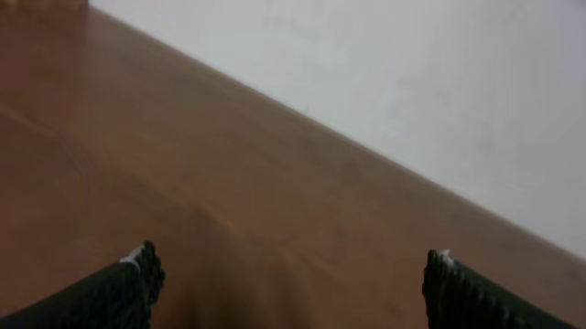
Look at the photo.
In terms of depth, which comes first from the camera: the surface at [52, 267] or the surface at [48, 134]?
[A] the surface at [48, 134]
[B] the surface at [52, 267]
[B]
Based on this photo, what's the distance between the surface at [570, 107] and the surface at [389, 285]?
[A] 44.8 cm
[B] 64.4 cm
[A]
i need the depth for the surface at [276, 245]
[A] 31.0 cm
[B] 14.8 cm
[A]
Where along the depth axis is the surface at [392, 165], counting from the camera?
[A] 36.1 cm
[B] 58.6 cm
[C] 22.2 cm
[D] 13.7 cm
[B]
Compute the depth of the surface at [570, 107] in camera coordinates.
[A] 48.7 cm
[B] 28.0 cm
[A]
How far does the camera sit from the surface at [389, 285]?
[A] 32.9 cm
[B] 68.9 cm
[A]
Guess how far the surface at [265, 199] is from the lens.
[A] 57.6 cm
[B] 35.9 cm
[B]
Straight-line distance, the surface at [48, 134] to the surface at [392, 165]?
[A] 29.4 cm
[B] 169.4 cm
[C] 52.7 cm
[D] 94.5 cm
[C]
